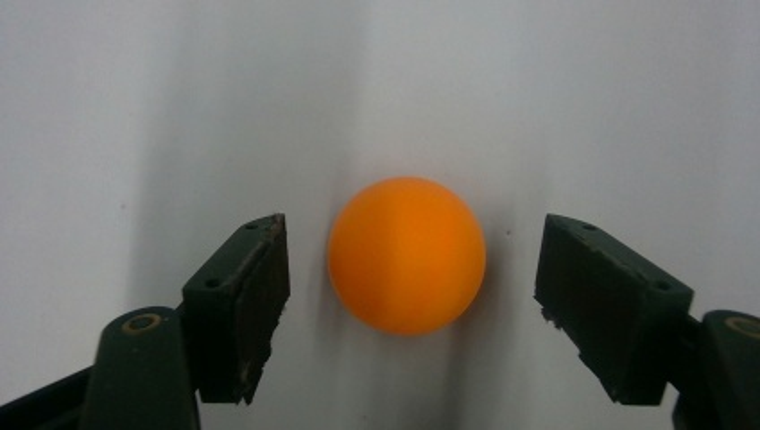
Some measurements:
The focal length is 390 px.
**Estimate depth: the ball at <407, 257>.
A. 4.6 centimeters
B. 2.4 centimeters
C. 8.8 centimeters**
C

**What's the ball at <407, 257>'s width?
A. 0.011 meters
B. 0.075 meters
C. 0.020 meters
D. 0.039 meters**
D

